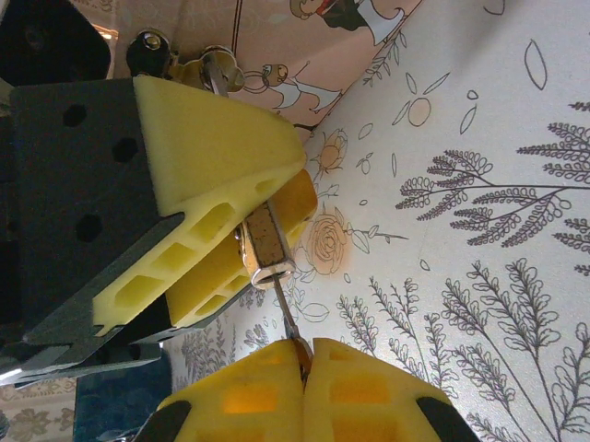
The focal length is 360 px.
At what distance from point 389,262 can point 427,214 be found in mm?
22

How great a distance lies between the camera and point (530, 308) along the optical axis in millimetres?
82

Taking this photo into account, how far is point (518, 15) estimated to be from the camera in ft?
0.295

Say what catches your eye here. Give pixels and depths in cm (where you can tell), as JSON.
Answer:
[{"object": "floral tablecloth", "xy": [460, 230], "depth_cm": 9.9}, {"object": "small padlock", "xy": [262, 241], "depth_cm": 9.3}, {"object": "pink box", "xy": [305, 56], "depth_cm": 12.9}, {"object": "thin key", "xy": [285, 308]}]

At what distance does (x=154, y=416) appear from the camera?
0.058 metres

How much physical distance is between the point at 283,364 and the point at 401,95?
95mm

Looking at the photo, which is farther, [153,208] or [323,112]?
[323,112]

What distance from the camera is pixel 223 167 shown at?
0.077m

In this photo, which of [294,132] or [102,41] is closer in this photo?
[294,132]

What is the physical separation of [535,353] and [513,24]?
81 mm

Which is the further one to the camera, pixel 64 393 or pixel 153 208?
pixel 64 393

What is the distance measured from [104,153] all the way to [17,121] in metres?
0.026

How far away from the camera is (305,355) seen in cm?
8.0

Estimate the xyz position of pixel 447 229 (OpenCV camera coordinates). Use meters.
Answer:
(0.043, 0.003, 0.103)

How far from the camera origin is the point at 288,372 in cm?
7.2

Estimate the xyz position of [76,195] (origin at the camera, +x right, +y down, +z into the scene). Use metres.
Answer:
(-0.045, -0.005, 0.073)

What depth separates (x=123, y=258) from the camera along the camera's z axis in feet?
0.228

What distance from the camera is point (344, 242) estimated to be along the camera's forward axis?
0.144 meters
